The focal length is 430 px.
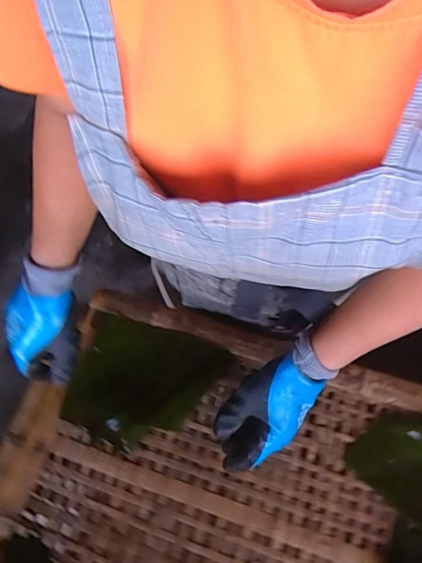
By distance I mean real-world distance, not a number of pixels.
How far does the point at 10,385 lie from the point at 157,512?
3.297 ft

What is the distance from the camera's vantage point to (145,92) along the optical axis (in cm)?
23.5

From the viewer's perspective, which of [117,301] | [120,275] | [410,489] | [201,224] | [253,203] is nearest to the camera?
[253,203]

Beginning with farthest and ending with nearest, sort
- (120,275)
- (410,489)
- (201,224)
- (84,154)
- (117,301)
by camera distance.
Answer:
(120,275) > (117,301) > (410,489) > (84,154) > (201,224)

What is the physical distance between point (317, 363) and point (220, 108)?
0.28m

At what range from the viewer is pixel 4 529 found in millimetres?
519

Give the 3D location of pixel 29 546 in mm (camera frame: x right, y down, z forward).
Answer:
(-220, 323, 523)

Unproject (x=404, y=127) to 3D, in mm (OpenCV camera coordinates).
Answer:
(89, -71, 199)

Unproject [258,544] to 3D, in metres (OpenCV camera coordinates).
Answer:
(0.055, 0.304, 0.498)

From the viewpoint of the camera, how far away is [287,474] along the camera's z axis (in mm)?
535

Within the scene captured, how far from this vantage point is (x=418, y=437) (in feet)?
1.78

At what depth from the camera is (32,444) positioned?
556 millimetres

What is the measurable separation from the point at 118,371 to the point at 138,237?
1.078 feet

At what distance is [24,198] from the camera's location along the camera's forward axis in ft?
5.48

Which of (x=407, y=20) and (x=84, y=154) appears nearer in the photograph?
(x=407, y=20)

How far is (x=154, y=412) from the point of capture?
55.5 cm

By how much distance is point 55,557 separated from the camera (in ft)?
1.70

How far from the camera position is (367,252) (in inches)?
10.23

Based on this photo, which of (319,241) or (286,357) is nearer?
(319,241)

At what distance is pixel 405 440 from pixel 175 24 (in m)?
0.54

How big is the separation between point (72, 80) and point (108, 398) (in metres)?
0.43

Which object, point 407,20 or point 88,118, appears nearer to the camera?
point 407,20

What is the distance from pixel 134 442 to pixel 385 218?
16.94 inches
